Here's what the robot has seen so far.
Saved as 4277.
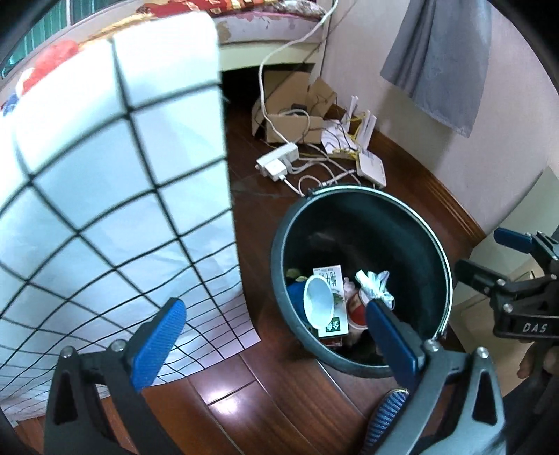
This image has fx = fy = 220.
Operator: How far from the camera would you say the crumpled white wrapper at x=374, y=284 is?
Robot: Approx. 12.3 in
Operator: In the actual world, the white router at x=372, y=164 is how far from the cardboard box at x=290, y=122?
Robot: Approx. 12.0 in
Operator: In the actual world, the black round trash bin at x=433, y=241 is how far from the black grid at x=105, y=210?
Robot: Approx. 13.4 in
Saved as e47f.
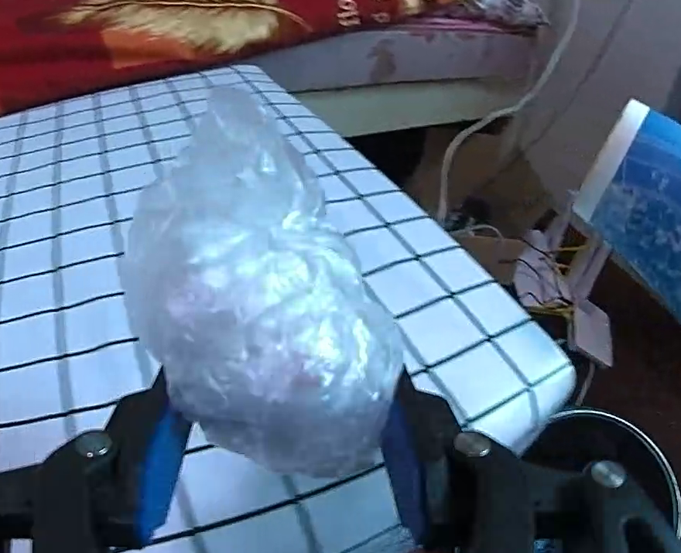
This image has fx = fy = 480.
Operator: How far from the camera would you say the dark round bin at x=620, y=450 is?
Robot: Approx. 18.2 in
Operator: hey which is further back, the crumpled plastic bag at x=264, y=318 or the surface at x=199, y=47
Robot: The surface at x=199, y=47
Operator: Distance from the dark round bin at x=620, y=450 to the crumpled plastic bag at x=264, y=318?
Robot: Approx. 21.8 in
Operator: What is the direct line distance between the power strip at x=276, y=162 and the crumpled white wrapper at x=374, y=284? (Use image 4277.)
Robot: Approx. 16.4 in
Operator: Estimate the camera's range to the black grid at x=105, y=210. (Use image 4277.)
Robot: Approx. 2.8 in
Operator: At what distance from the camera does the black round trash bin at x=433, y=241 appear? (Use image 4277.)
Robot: Approx. 9.3 in
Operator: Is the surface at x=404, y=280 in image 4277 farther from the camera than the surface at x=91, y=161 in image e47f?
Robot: No
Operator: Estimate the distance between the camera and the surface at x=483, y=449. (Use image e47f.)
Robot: Approx. 3.1 in
